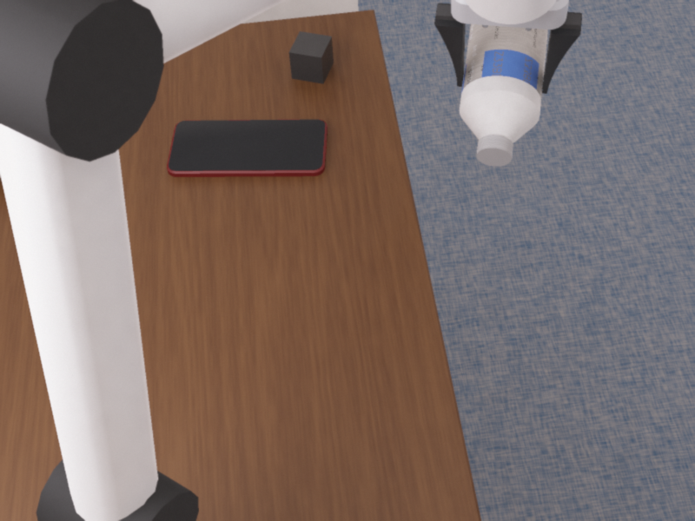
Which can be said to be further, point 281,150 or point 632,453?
point 632,453

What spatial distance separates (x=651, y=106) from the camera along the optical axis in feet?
6.910

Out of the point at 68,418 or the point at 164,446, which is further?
the point at 164,446

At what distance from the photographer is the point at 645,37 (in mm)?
2245

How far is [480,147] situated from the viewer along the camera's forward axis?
0.867m

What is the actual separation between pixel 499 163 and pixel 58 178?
0.534m

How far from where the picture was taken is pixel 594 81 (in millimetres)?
2162

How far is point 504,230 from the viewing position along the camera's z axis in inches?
75.26

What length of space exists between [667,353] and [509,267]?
31.3cm

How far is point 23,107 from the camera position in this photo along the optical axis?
369mm

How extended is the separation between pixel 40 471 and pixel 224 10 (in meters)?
0.484

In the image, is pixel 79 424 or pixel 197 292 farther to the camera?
pixel 197 292

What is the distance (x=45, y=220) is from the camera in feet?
1.388

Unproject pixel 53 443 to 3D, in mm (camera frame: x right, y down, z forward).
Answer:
(-233, 145, 811)

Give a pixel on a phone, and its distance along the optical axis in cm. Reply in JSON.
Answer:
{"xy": [248, 148], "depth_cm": 100.0}

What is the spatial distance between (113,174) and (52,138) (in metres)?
0.059

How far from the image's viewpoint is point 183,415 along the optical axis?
822 mm

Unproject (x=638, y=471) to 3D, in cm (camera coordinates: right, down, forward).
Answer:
(45.3, 32.8, 158.9)
